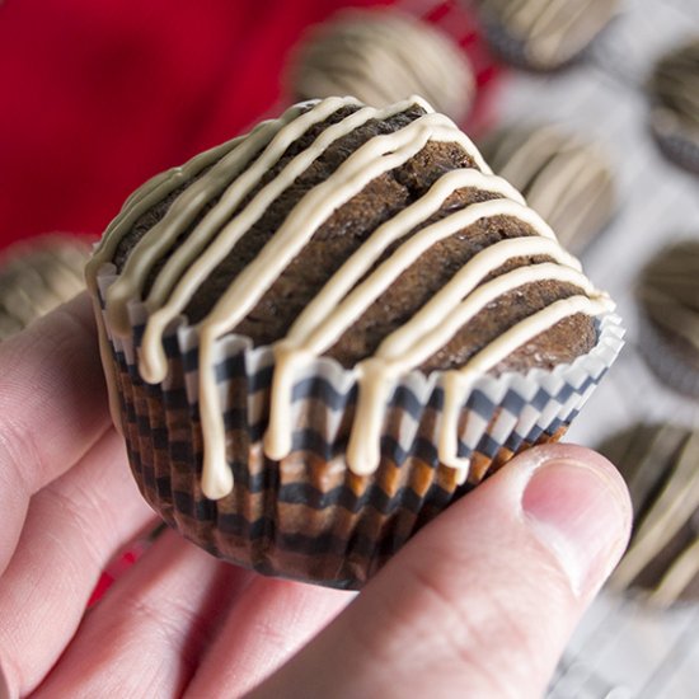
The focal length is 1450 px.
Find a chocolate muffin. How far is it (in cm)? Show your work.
Pixel: (336, 334)
Edge pixels: (115, 414), (568, 254)
Apparent span = √((568 − 115)² + (414 − 254)²) = 480 px
True span ≈ 6.0 cm
Depth = focal length × true span ÷ apparent span = 1450 × 6.0 ÷ 480 = 18.1 cm
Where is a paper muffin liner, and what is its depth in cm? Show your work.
Pixel: (315, 472)
Edge pixels: (128, 456), (563, 430)
Apparent span = √((563 − 128)² + (456 − 430)²) = 436 px
True span ≈ 5.5 cm
Depth = focal length × true span ÷ apparent span = 1450 × 5.5 ÷ 436 = 18.3 cm
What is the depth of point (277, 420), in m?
0.172
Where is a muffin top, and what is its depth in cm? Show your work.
Pixel: (347, 258)
Edge pixels: (103, 239), (606, 296)
Apparent span = √((606 − 103)² + (296 − 239)²) = 506 px
True span ≈ 6.3 cm
Depth = focal length × true span ÷ apparent span = 1450 × 6.3 ÷ 506 = 18.1 cm
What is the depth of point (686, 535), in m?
0.260
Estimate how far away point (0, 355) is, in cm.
23.2
